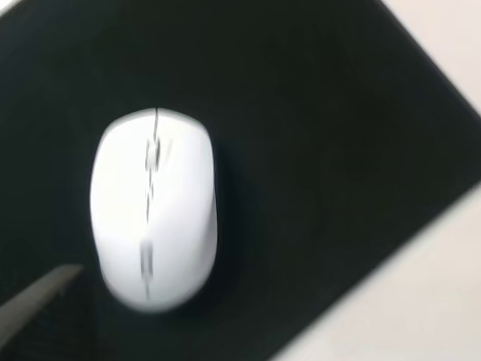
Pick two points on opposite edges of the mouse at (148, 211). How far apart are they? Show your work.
Physical size ≈ 6.2 cm
Opposite edges: (90, 214), (216, 208)
Apparent size = √((216 - 90)² + (214 - 208)²) = 126 px
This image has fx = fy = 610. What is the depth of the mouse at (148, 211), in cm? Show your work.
Distance from the camera = focal length · physical size / apparent size = 610 · 6.2 / 126 = 30.0 cm
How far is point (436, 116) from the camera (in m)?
0.373
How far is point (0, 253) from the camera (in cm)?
34.4
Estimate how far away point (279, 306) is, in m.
0.356
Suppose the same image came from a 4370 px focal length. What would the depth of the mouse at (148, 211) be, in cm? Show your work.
Distance from the camera = focal length · physical size / apparent size = 4370 · 6.2 / 126 = 215.0 cm
